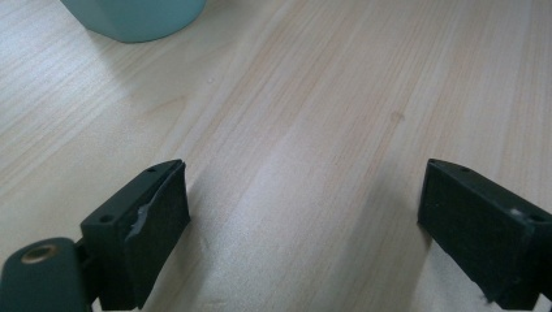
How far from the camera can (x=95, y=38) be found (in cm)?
14.6

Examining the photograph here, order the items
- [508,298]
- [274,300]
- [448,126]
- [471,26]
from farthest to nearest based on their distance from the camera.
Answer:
[471,26] → [448,126] → [274,300] → [508,298]

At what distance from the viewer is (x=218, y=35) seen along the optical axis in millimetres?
149

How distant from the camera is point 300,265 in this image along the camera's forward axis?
0.314ft

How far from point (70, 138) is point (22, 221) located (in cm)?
3.6

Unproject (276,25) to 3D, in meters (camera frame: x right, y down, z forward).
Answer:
(0.000, -0.071, 0.153)

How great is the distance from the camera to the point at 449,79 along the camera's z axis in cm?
13.6

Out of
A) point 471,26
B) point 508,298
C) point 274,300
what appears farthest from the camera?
point 471,26

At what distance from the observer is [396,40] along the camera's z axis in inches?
5.85

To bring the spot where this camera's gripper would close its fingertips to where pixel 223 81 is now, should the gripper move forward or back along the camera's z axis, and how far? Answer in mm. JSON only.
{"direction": "forward", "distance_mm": 20}

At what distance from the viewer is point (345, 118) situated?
12.4 centimetres

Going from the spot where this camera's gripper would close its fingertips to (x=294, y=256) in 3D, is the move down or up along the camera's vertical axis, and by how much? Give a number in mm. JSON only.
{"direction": "down", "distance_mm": 27}

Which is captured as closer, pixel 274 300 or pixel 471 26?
pixel 274 300

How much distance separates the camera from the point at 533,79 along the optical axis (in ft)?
0.447

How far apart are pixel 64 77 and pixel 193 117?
69 millimetres

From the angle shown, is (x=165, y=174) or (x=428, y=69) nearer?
(x=165, y=174)

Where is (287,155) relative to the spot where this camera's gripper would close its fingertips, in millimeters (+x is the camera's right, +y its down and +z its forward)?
(-5, -8, 2)

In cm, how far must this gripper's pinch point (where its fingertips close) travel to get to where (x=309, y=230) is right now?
2.3

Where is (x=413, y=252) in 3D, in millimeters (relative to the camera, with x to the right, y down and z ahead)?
(48, 34, 98)

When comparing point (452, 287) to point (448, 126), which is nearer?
point (452, 287)

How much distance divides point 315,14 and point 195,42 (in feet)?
0.223

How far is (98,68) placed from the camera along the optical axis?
13.7 cm

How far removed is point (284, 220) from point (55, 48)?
0.145 meters

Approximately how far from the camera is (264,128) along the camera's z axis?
122mm

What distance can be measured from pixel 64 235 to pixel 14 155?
0.147 ft

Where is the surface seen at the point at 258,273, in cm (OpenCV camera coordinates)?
(-0.6, 3.9, 9.4)

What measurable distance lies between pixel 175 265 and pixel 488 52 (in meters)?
0.177
